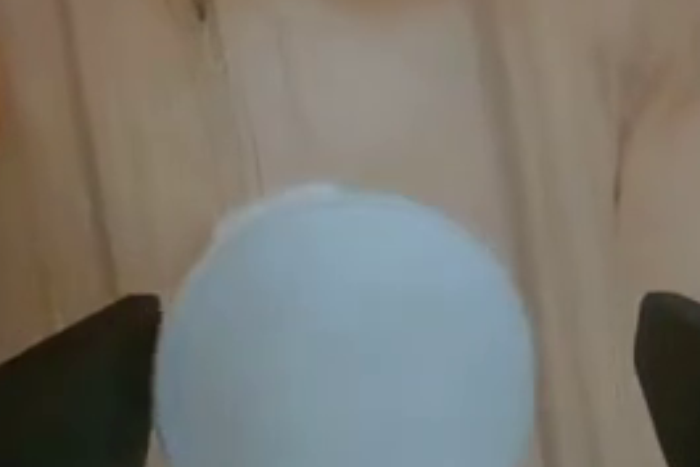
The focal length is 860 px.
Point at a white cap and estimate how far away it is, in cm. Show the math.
Pixel: (344, 383)
Opposite edges: (154, 385), (534, 385)
Size in the image = 534 − 154 = 380 px
Real size ≈ 4.4 cm
Depth = focal length × real size ÷ size in the image = 860 × 4.4 ÷ 380 = 10.0 cm
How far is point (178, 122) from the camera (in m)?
0.161
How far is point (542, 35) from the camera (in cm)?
17.4
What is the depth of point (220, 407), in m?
0.093
